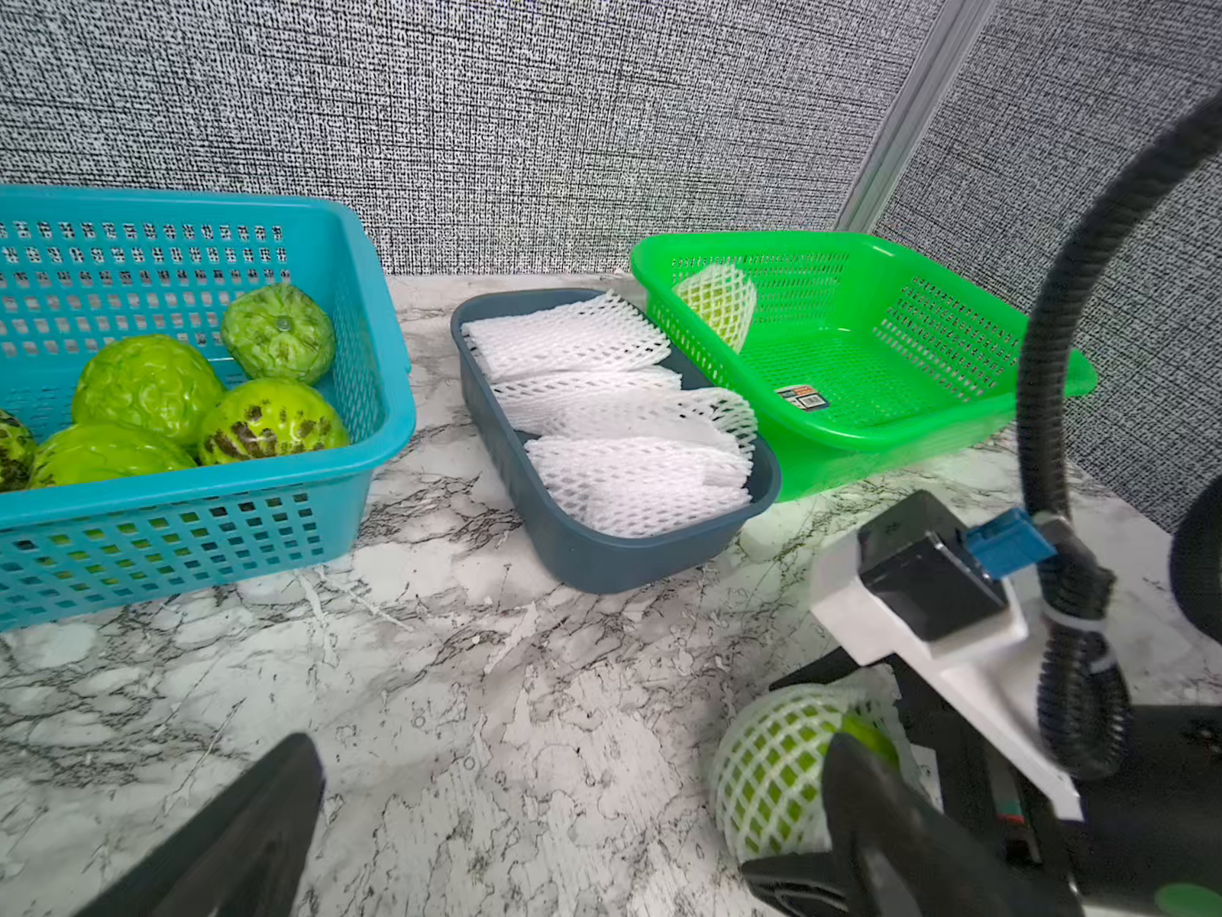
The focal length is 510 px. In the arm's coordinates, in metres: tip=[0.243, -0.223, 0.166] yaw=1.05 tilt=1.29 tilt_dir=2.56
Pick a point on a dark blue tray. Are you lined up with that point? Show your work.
Dark blue tray: at (596, 562)
Spot straight below the gripper: (482, 908)
Gap right in the image ≈ 0.043 m
Gap up in the image ≈ 0.131 m
Image right, in the arm's axes = (cos(yaw), sin(yaw)) = (cos(1.05), sin(1.05)) = (0.498, 0.867)
Image up, in the arm's axes = (-sin(yaw), cos(yaw)) = (-0.867, 0.498)
Move = gap right × image right + gap up × image up = 0.043 × (0.498, 0.867) + 0.131 × (-0.867, 0.498) = (-0.092, 0.103) m
New position = tip + move = (0.243, -0.223) + (-0.092, 0.103) = (0.151, -0.120) m
Length of the move = √((-0.092)² + 0.103²) = 0.138 m
Lined up (within 0.02 m)? 0.138 ≥ 0.02, so no
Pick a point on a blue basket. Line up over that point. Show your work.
Blue basket: at (21, 275)
Spot straight below the gripper: (482, 908)
Gap right in the image ≈ -0.322 m
Gap up in the image ≈ 0.273 m
Image right, in the arm's axes = (cos(yaw), sin(yaw)) = (cos(1.05), sin(1.05)) = (0.498, 0.867)
Image up, in the arm's axes = (-sin(yaw), cos(yaw)) = (-0.867, 0.498)
Move = gap right × image right + gap up × image up = -0.322 × (0.498, 0.867) + 0.273 × (-0.867, 0.498) = (-0.397, -0.143) m
New position = tip + move = (0.243, -0.223) + (-0.397, -0.143) = (-0.154, -0.366) m
Length of the move = √((-0.397)² + (-0.143)²) = 0.422 m
Lined up before the move (within 0.02 m)? 0.422 ≥ 0.02, so no
